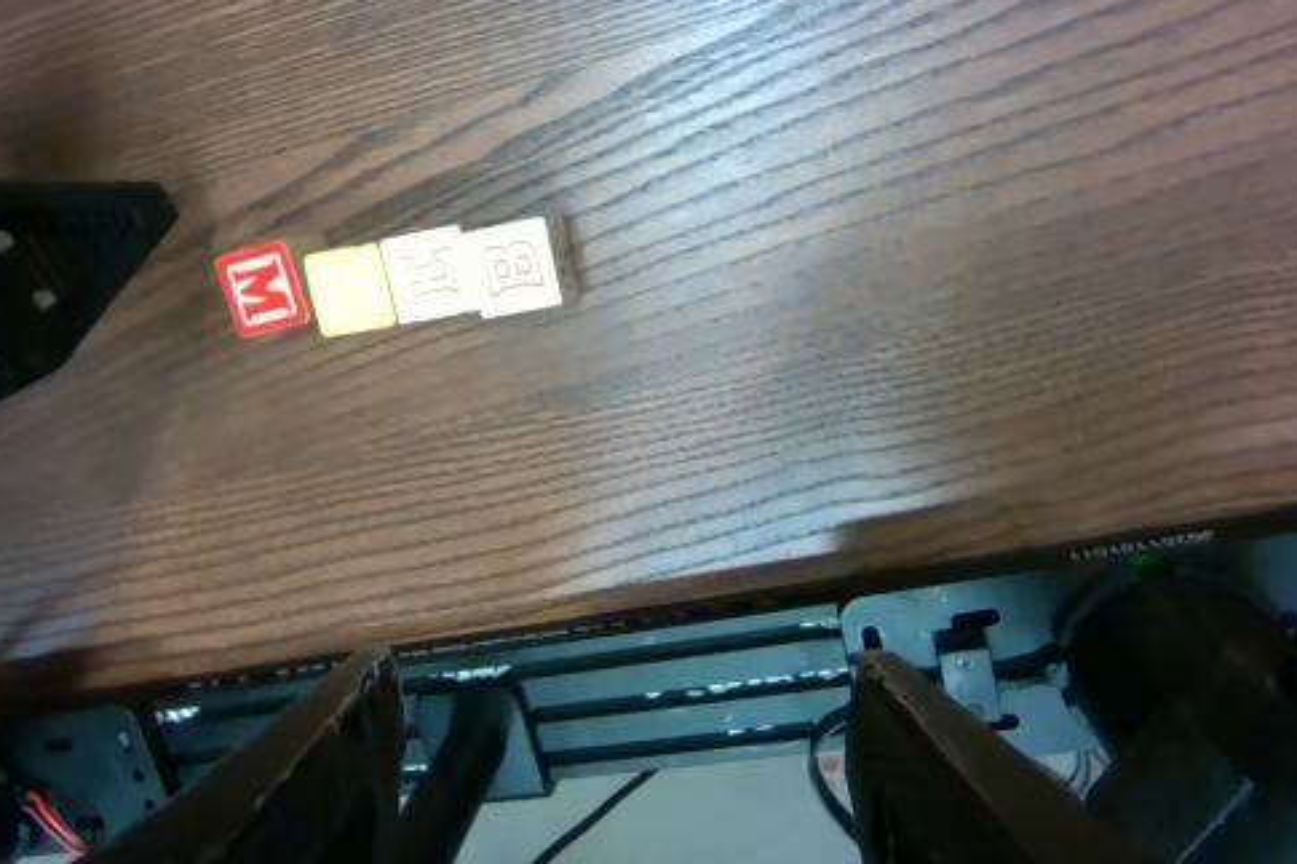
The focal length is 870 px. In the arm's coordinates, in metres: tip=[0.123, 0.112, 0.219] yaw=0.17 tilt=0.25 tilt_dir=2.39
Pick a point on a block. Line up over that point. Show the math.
Block: at (346, 271)
Spot straight below the gripper: (719, 332)
Error right in the picture ~ -0.131 m
Error up in the picture ~ 0.022 m
Picture right, in the arm's axes = (cos(yaw), sin(yaw)) = (cos(0.17), sin(0.17)) = (0.986, 0.169)
Picture up, in the arm's axes = (-sin(yaw), cos(yaw)) = (-0.169, 0.986)
Move = error right * picture right + error up * picture up = -0.131 * (0.986, 0.169) + 0.022 * (-0.169, 0.986) = (-0.133, 0.000) m
New position = tip + move = (0.123, 0.112) + (-0.133, 0.000) = (-0.010, 0.112) m
Distance to move = sqrt((-0.133)**2 + 0.000**2) = 0.133 m
Lined up already (within 0.02 m)? 0.133 >= 0.02, so no
